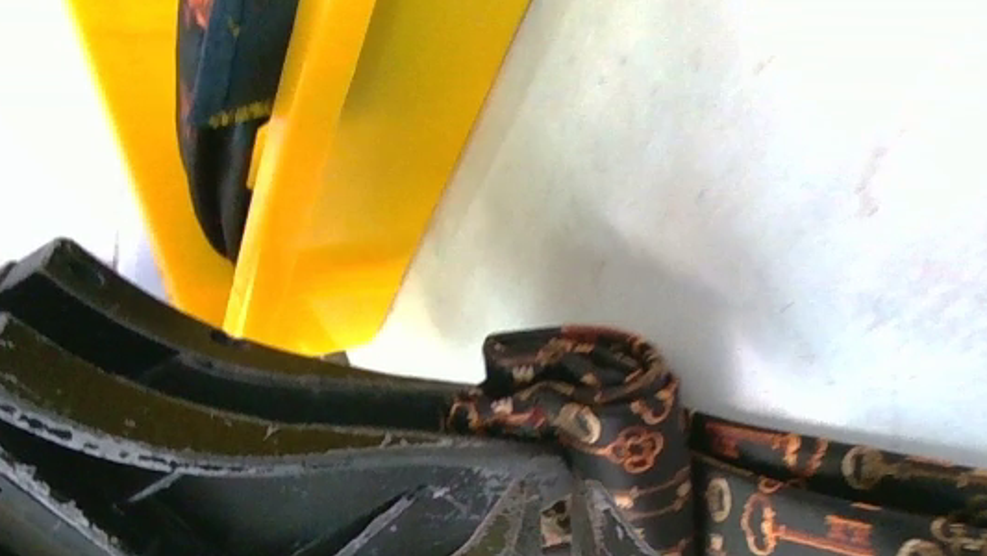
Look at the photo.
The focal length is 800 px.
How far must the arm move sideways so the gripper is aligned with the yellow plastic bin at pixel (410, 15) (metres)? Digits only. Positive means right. -0.033
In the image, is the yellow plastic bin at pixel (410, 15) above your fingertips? yes
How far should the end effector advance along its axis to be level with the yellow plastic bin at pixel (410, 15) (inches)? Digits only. 4.0
